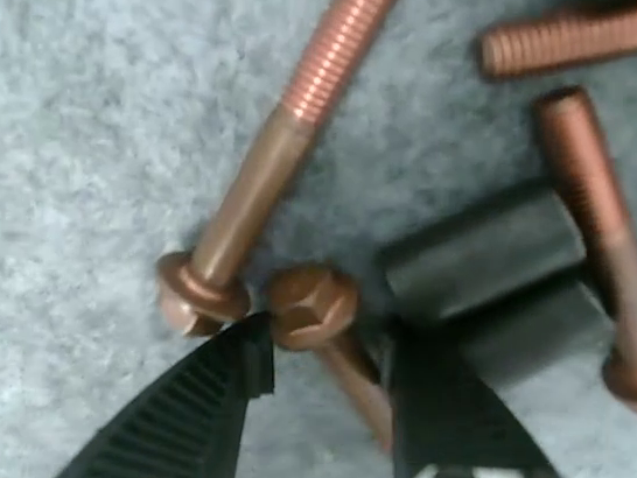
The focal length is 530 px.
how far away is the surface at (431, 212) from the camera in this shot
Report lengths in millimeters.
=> roughly 109 mm
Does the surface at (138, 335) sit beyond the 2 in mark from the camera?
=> yes
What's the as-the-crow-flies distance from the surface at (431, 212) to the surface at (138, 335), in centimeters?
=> roughly 7.3 cm
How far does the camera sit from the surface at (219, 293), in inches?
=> roughly 4.0 in
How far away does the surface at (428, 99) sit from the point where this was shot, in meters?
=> roughly 0.099 m
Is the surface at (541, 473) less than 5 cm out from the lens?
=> no
